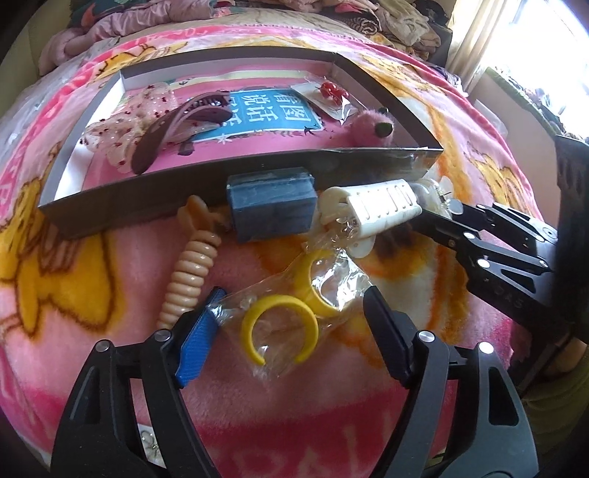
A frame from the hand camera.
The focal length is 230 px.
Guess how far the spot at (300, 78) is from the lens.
0.246 meters
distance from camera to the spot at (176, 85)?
0.203 meters
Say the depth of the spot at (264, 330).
0.095 meters
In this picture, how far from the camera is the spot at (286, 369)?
0.099 meters
